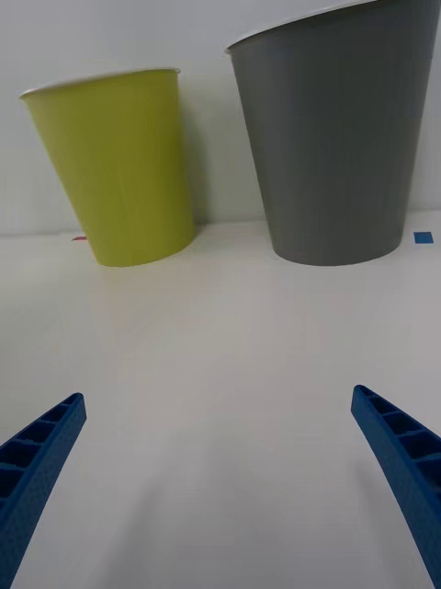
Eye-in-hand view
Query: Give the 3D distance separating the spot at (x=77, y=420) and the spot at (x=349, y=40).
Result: approx 13.2 inches
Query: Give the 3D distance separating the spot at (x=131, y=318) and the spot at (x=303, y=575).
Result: approx 10.7 inches
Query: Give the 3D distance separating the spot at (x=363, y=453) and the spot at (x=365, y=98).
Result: approx 11.3 inches
